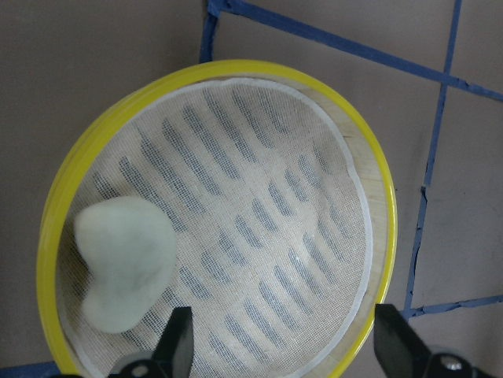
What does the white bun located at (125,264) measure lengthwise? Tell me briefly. 7.5 centimeters or so.
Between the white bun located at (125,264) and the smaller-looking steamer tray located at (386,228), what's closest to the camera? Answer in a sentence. The closer one is the white bun.
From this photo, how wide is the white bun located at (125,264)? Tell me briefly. 4.7 centimeters or so.
